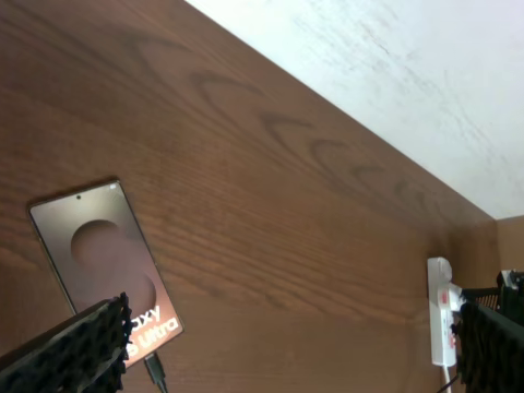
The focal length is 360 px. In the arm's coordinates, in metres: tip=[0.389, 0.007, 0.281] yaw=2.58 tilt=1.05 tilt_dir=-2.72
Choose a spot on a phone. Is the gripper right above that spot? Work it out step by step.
Phone: at (85, 223)
Spot straight below the gripper: (57, 321)
Error right in the picture ≈ 0.002 m
Error up in the picture ≈ 0.083 m
Picture right, in the arm's axes = (cos(yaw), sin(yaw)) = (cos(2.58), sin(2.58)) = (-0.846, 0.533)
Picture up, in the arm's axes = (-sin(yaw), cos(yaw)) = (-0.533, -0.846)
Move = error right × picture right + error up × picture up = 0.002 × (-0.846, 0.533) + 0.083 × (-0.533, -0.846) = (-0.046, -0.069) m
New position = tip + move = (0.389, 0.007) + (-0.046, -0.069) = (0.343, -0.062) m
Distance to move = √((-0.046)² + (-0.069)²) = 0.083 m
Lined up (within 0.02 m)? 0.083 ≥ 0.02, so no
